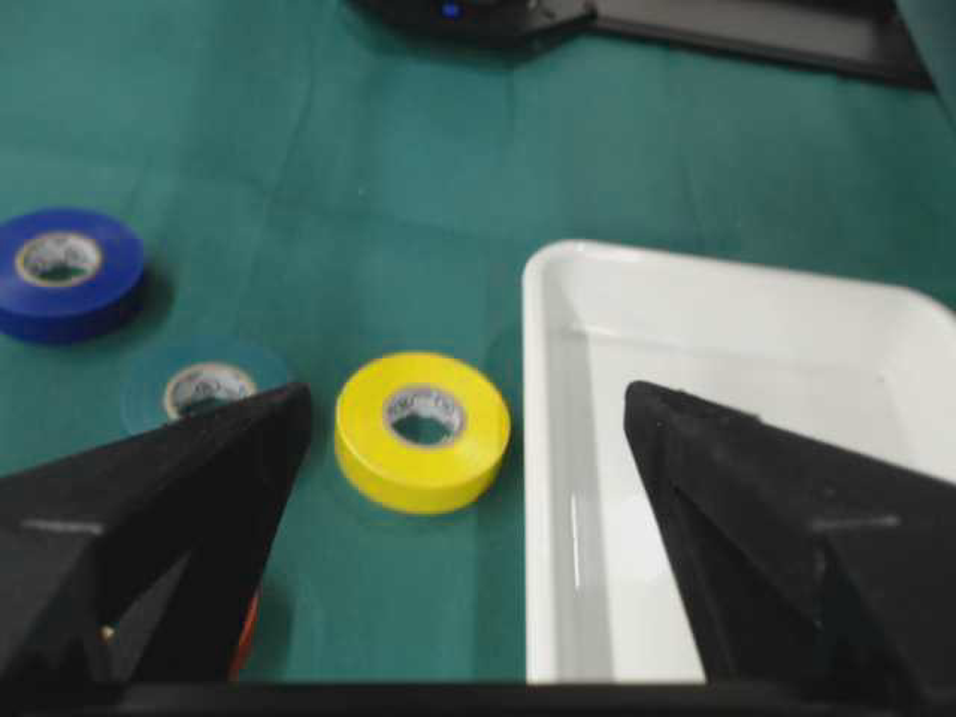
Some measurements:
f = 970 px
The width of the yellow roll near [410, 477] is 3 in.
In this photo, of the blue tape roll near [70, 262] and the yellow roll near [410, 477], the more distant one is the blue tape roll.
